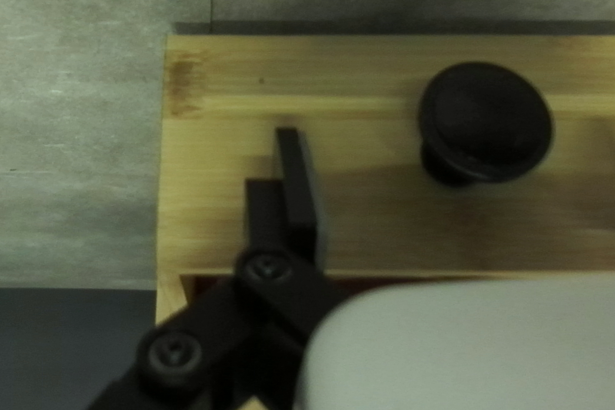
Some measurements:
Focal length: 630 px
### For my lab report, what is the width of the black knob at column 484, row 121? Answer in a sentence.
Measured across, the black knob at column 484, row 121 comes to 3.2 centimetres.

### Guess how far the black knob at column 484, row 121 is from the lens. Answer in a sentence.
Seen from the camera, the black knob at column 484, row 121 lies at a depth of 15.8 centimetres.

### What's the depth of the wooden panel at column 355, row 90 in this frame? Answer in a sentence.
The distance from the camera to the wooden panel at column 355, row 90 comes out to 17.4 centimetres.

